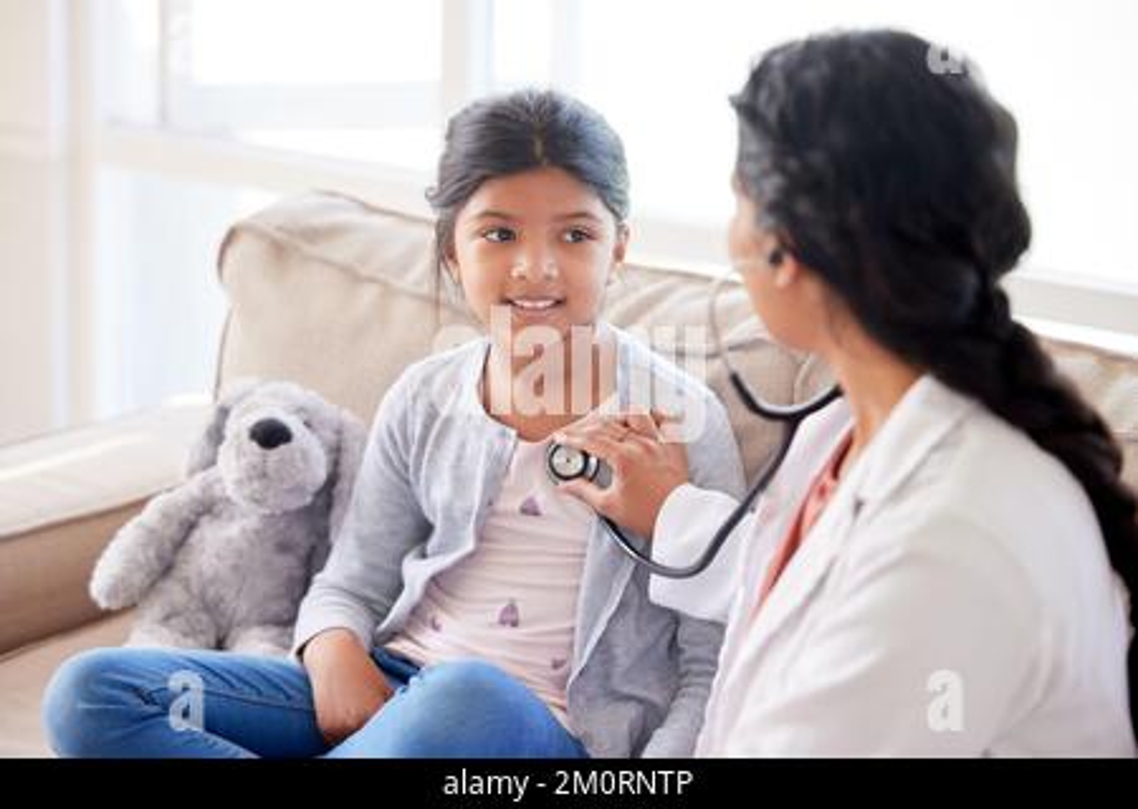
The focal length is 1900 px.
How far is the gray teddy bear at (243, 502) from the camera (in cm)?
191.5
